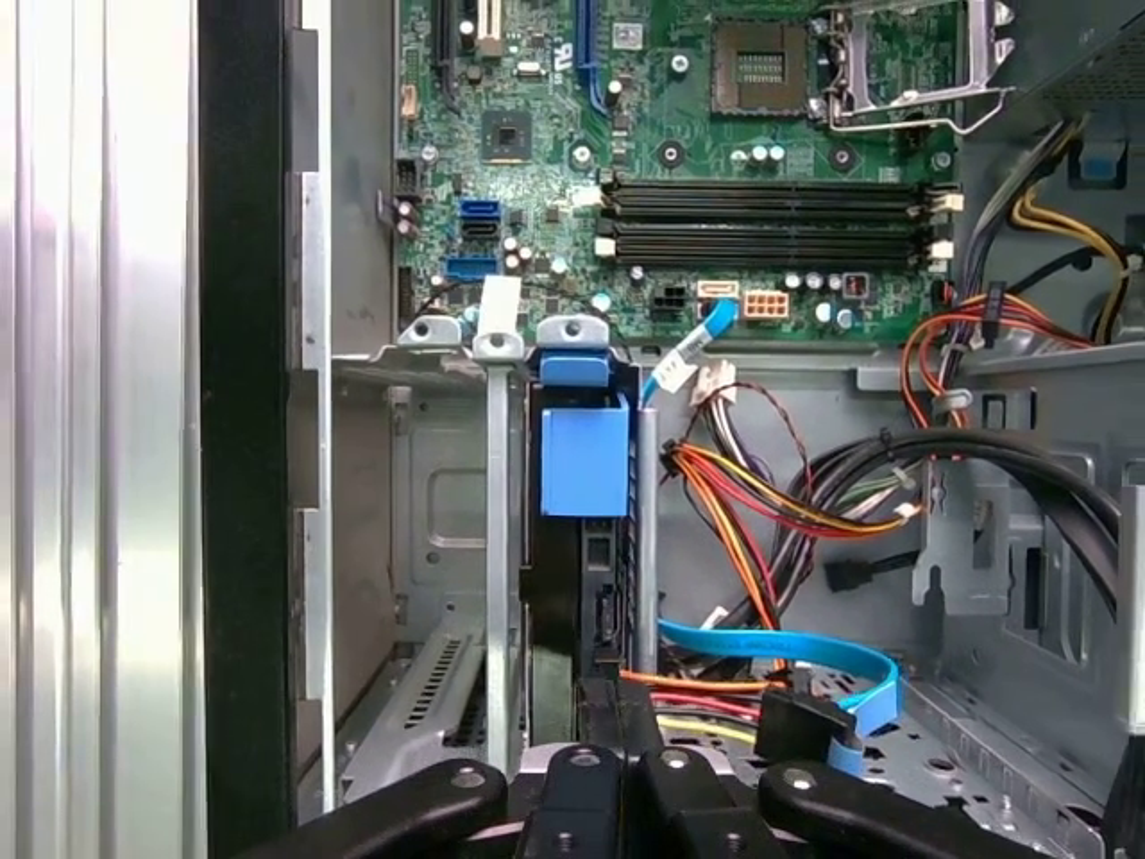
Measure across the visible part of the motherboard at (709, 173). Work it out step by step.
Actual size ≈ 24.1 cm
Edges: (396, 173), (954, 173)
Size in pixels = 954 − 396 = 558 px
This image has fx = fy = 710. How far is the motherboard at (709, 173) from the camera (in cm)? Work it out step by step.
Distance = focal length × actual size ÷ size in pixels = 710 × 24.1 ÷ 558 = 30.7 cm
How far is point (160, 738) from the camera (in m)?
0.336
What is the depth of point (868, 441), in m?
0.278
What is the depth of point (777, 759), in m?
0.126
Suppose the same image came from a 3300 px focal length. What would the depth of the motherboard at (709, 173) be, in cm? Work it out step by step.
Distance = focal length × actual size ÷ size in pixels = 3300 × 24.1 ÷ 558 = 142.5 cm
